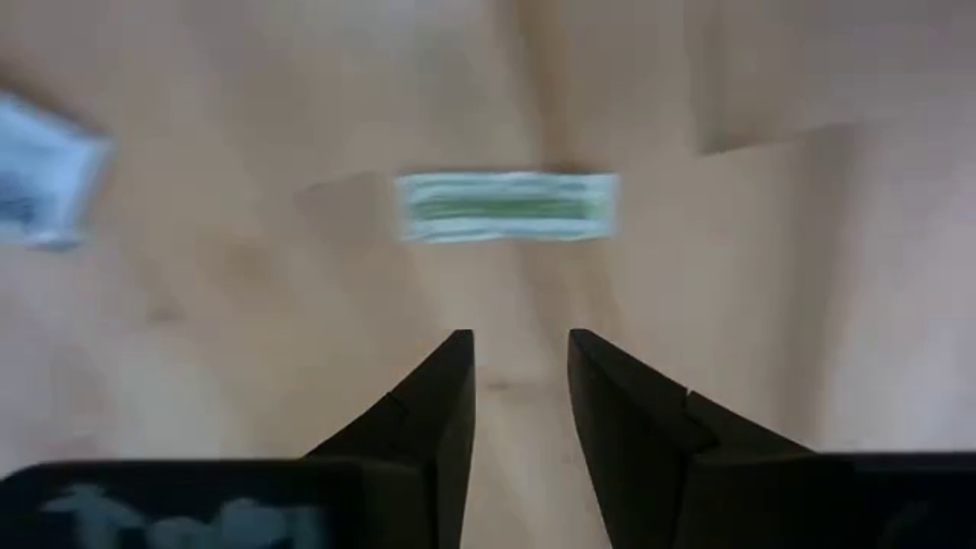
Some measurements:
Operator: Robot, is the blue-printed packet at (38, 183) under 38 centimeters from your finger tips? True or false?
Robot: true
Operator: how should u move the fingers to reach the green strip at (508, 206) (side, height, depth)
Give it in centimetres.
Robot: 0.4 left / 2.1 up / 5.7 forward
